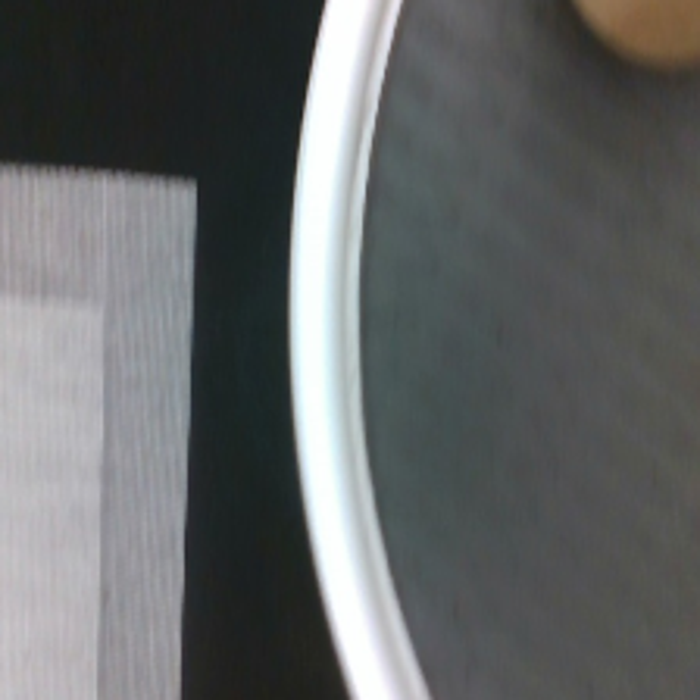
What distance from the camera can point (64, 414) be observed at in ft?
1.231

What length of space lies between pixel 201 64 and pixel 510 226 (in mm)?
219

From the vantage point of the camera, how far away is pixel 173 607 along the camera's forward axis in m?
0.377

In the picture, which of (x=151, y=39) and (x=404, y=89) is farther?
(x=151, y=39)

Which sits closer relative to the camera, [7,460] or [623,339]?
[623,339]

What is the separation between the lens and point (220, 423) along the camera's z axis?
0.372m

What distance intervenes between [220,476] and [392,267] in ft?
0.666

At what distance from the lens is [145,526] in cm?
37.6

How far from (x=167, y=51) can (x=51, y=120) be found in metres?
0.060

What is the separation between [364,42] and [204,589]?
0.244 m

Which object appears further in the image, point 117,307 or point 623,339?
point 117,307

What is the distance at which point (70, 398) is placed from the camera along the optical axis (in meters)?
0.375

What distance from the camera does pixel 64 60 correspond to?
1.211 ft

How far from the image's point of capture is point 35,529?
0.378m

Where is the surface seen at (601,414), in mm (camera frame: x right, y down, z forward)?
(62, 11, 198)

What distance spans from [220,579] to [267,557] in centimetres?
2.4

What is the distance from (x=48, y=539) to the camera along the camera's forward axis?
0.378 meters

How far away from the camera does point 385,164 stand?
7.51 inches

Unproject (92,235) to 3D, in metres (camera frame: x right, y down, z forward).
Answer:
(-0.129, -0.037, 0.372)

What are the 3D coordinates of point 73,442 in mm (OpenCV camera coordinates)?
(-140, 30, 376)

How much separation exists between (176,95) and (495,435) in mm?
230
